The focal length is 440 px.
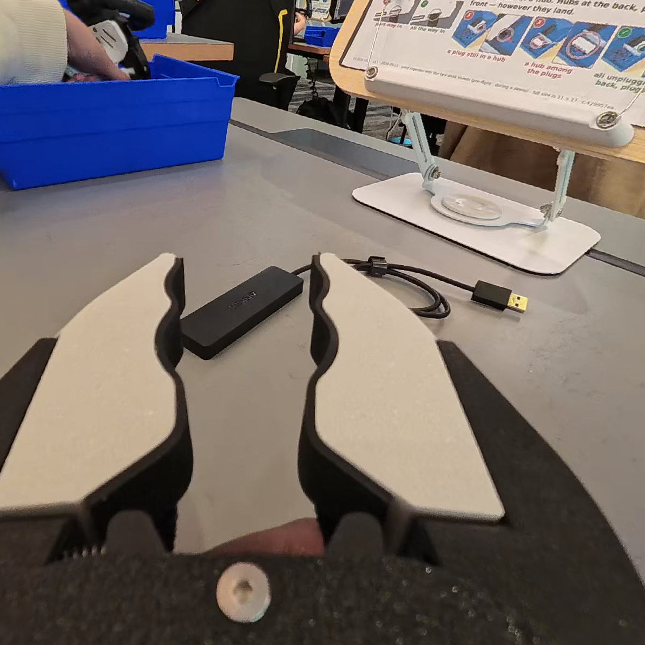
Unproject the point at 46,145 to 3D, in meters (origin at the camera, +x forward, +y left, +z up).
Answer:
(0.383, 0.275, 0.178)

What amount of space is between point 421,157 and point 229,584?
52.5 cm

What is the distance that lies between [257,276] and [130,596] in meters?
0.282

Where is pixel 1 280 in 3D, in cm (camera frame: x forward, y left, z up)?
(27.6, 23.0, 3.1)

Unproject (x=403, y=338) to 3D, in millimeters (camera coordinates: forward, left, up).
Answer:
(97, -16, -3)

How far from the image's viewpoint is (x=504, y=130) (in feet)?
1.222

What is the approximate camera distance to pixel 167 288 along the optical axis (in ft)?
0.340

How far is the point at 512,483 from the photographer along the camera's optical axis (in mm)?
73

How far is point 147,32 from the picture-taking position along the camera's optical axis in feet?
2.662

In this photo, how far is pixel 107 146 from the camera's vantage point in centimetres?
43.0

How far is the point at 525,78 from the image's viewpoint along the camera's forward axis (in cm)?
36.0

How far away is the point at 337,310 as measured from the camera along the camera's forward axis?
103mm

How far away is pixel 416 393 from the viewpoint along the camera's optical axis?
0.279 ft

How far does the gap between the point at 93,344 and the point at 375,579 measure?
65mm

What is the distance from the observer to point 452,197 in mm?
518
